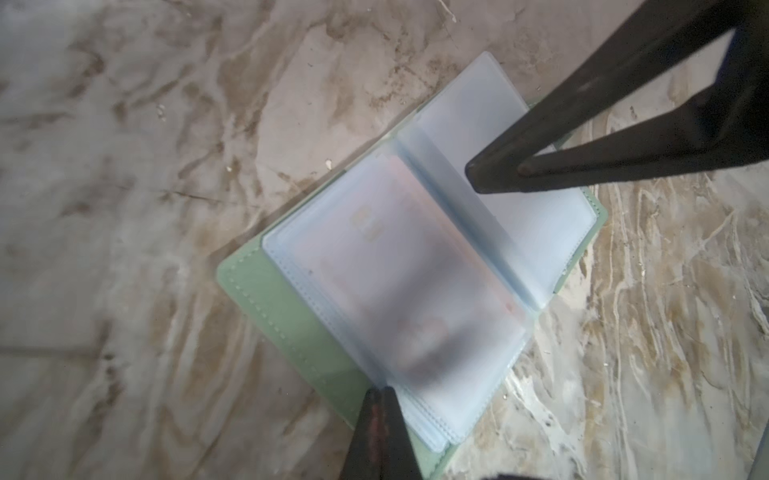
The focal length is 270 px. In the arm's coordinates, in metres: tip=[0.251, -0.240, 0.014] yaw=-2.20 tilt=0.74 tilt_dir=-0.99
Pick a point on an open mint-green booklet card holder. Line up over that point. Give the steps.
Open mint-green booklet card holder: pixel (249, 282)
Where the gripper would land: (371, 404)
Error right in the picture ≈ -0.043 m
Error up in the picture ≈ 0.040 m
Picture right, in the arm's axes = (cos(yaw), sin(yaw)) = (cos(-2.20), sin(-2.20)) = (-0.589, -0.808)
Picture up, in the arm's axes = (-sin(yaw), cos(yaw)) = (0.808, -0.589)
Move = error right × picture right + error up × picture up = -0.043 × (-0.589, -0.808) + 0.040 × (0.808, -0.589) = (0.058, 0.011) m
Target = tip + move = (0.251, -0.240) + (0.058, 0.011) = (0.309, -0.229) m
Distance to move = √(0.058² + 0.011²) = 0.059 m
Lined up already (within 0.02 m)? 0.059 ≥ 0.02, so no
